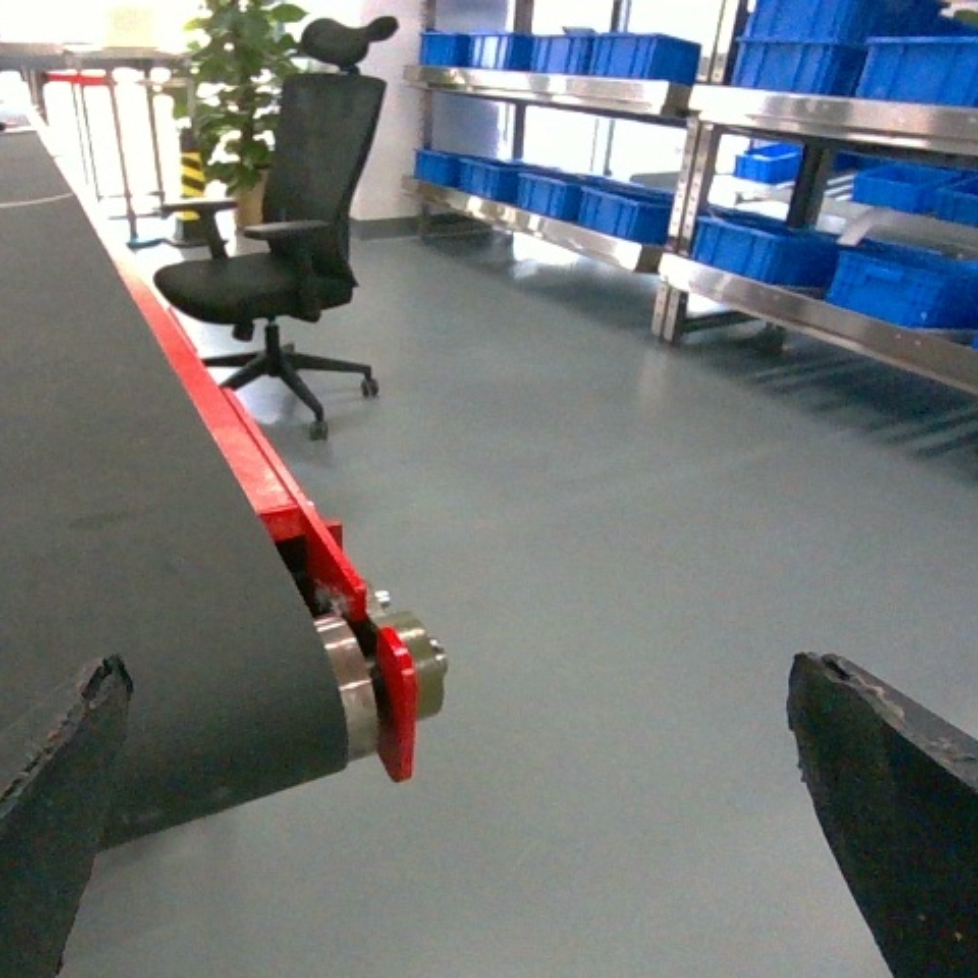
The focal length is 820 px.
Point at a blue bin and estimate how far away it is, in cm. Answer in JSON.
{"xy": [777, 66], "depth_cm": 239.8}
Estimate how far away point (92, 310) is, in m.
0.932
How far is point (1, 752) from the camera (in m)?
0.079
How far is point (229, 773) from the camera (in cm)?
41.3
